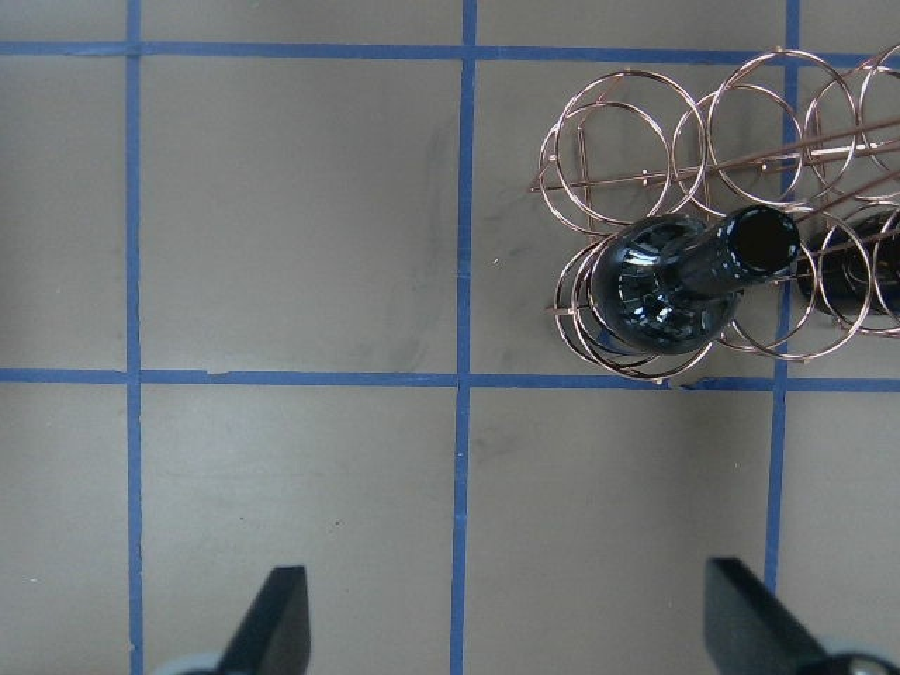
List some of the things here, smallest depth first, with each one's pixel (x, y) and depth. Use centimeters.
- dark glass bottle: [665, 284]; 29.1 cm
- dark glass bottle: [844, 279]; 42.2 cm

